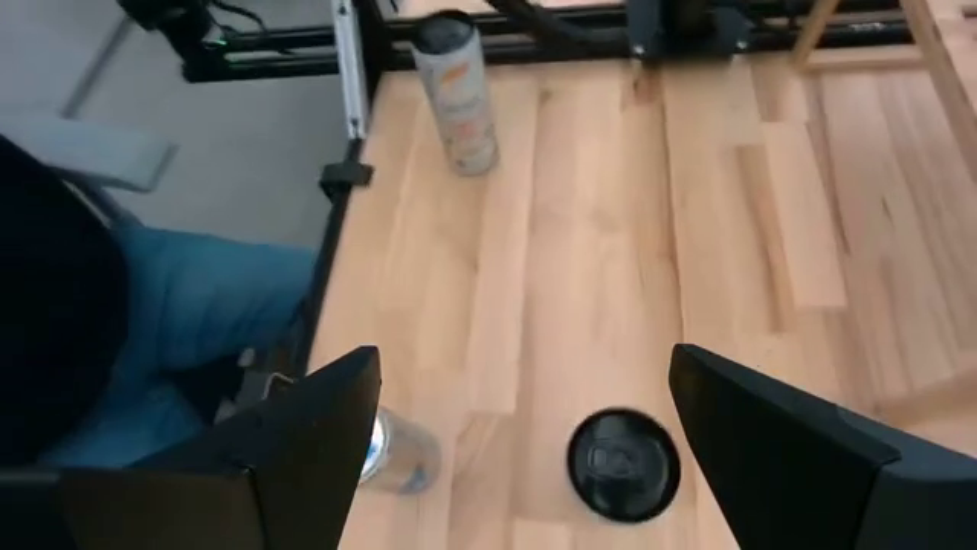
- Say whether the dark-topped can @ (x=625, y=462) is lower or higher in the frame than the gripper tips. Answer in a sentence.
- The dark-topped can @ (x=625, y=462) is lower in the frame.
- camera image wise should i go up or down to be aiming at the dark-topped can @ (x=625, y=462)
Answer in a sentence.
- From the wrist cam's viewpoint, getting the tool on the dark-topped can @ (x=625, y=462) means going down.
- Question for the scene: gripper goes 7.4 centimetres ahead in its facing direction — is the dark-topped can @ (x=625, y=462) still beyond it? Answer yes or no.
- yes
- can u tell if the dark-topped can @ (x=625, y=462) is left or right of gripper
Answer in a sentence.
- Relative to the gripper, the dark-topped can @ (x=625, y=462) is on the right.
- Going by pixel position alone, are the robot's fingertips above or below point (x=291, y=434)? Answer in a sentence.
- In the 2D image, the robot's fingertips are above point (x=291, y=434).
